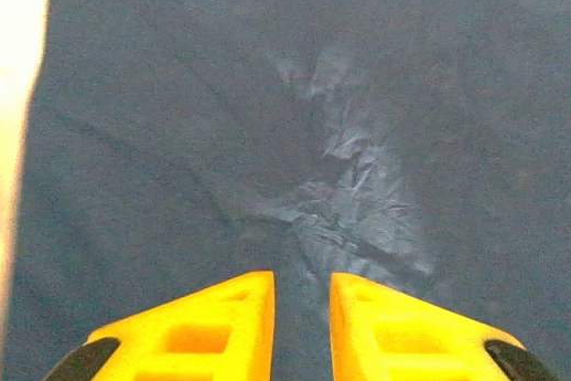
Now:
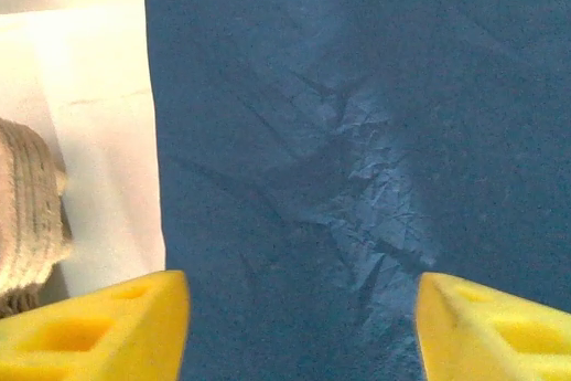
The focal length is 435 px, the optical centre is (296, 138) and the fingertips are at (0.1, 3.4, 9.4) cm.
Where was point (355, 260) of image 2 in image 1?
[331, 267]
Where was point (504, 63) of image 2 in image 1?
[516, 11]
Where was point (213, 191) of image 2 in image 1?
[136, 175]
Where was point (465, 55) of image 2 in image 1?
[467, 1]
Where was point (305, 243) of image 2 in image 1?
[262, 247]
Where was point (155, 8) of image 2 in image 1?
out of view
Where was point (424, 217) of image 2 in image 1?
[419, 209]
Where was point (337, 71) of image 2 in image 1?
[304, 19]
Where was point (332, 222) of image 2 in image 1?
[299, 218]
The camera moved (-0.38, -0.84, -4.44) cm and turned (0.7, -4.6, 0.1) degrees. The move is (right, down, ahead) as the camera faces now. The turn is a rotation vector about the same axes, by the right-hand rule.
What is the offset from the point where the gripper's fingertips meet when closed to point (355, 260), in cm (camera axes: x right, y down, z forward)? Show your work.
In image 1: (331, 267)
Lens distortion: small
With the camera's turn undone = (331, 267) rotated by (-0.7, 4.6, -0.1) degrees = (367, 274)
Shift in y = 274 - 260 = 14 px
Pixels from centre = 274 - 138 = 136 px
Depth = (focal length × move down - pixels from centre × move ahead) / shift = (435 × (-0.84) - 136 × (-4.44)) / 14 = (-365.4 - (-603.84)) / 14 = 238.44 / 14 = 17.0 cm
Right of the camera = (x - centre x) × depth / focal length = (355 - 296) × 17.0 / 435 = 2.3 cm
Down from the camera = (y - centre y) × depth / focal length = (260 - 138) × 17.0 / 435 = 4.8 cm
From the fingertips = (right, down, depth) - fingertips = (2.3, 4.8, 17.0) - (0.1, 3.4, 9.4) = (2.2, 1.4, 7.6) cm
Between the fingers? no
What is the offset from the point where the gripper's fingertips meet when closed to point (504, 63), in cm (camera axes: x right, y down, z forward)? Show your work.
In image 1: (516, 11)
Lens distortion: small
With the camera's turn undone = (516, 11) rotated by (-0.7, 4.6, -0.1) degrees = (561, 11)
Shift in x = 561 - 504 = 57 px
Pixels from centre = 561 - 296 = 265 px
Depth = (focal length × move right - pixels from centre × move ahead) / shift = (435 × (-0.38) - 265 × (-4.44)) / 57 = (-165.3 - (-1176.6)) / 57 = 1011.3 / 57 = 17.7 cm
Right of the camera = (x - centre x) × depth / focal length = (504 - 296) × 17.7 / 435 = 8.5 cm
Down from the camera = (y - centre y) × depth / focal length = (63 - 138) × 17.7 / 435 = -3.1 cm
From the fingertips = (right, down, depth) - fingertips = (8.5, -3.1, 17.7) - (0.1, 3.4, 9.4) = (8.4, -6.5, 8.3) cm
Between the fingers? no
